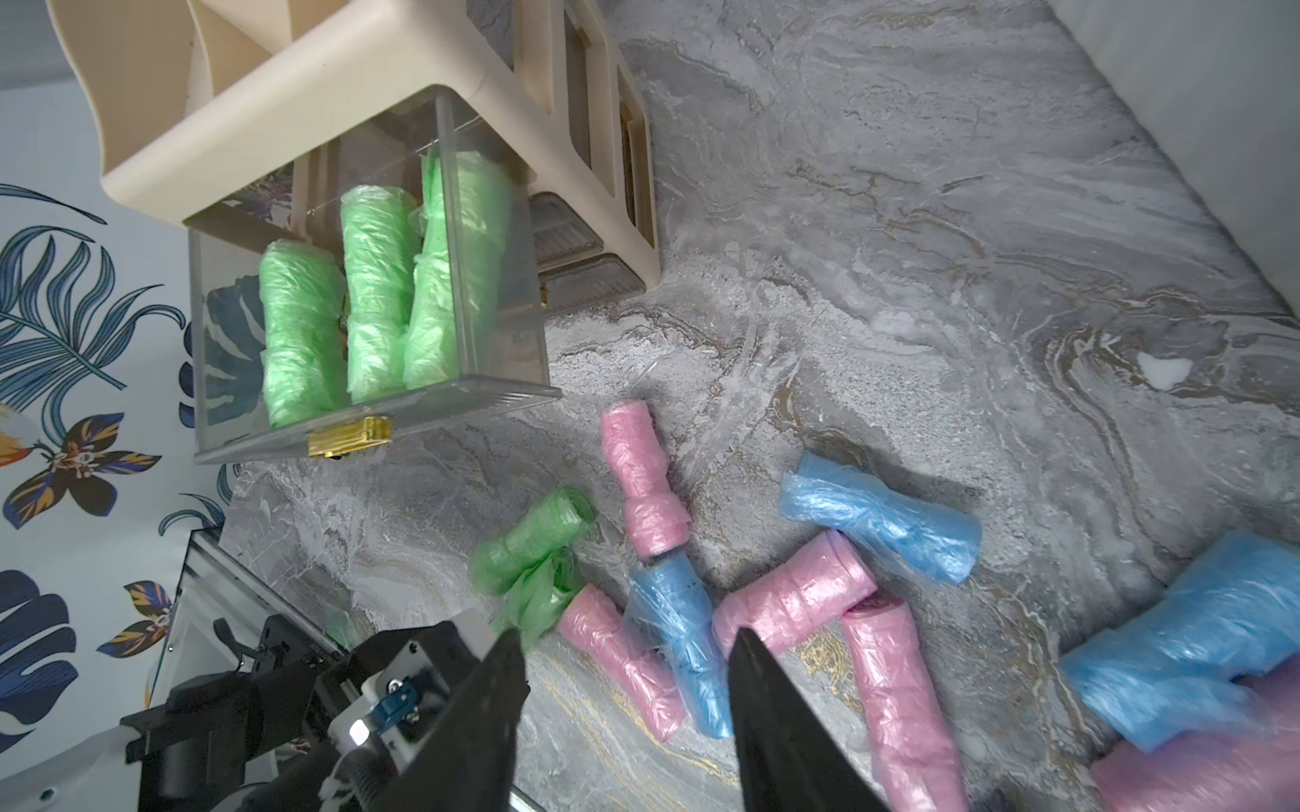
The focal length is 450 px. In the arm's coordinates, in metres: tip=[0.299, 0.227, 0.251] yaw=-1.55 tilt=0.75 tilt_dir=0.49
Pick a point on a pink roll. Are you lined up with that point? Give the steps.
Pink roll: at (914, 748)
Going straight down, the gripper lands at: (765, 543)
Offset right in the image: about 0.077 m
Offset up in the image: about -0.094 m
Image right, in the arm's axes = (cos(yaw), sin(yaw)) = (cos(-1.55), sin(-1.55)) = (0.021, -1.000)
Image up, in the arm's axes = (-sin(yaw), cos(yaw)) = (1.000, 0.021)
Move = offset right * image right + offset up * image up = 0.077 * (0.021, -1.000) + (-0.094) * (1.000, 0.021) = (-0.092, -0.079) m
Target = tip + move = (0.299, 0.227) + (-0.092, -0.079) = (0.207, 0.148) m
Distance to move = sqrt((-0.092)^2 + (-0.079)^2) = 0.121 m
Lined up (within 0.02 m)? 0.121 >= 0.02, so no
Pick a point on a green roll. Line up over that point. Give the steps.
Green roll: at (557, 520)
Going straight down, the gripper lands at: (765, 543)
Offset right in the image: about -0.148 m
Offset up in the image: about 0.012 m
Image right, in the arm's axes = (cos(yaw), sin(yaw)) = (cos(-1.55), sin(-1.55)) = (0.021, -1.000)
Image up, in the arm's axes = (-sin(yaw), cos(yaw)) = (1.000, 0.021)
Move = offset right * image right + offset up * image up = -0.148 * (0.021, -1.000) + 0.012 * (1.000, 0.021) = (0.009, 0.148) m
Target = tip + move = (0.299, 0.227) + (0.009, 0.148) = (0.308, 0.375) m
Distance to move = sqrt(0.009^2 + 0.148^2) = 0.148 m
Lined up before moving (within 0.02 m)? 0.148 >= 0.02, so no
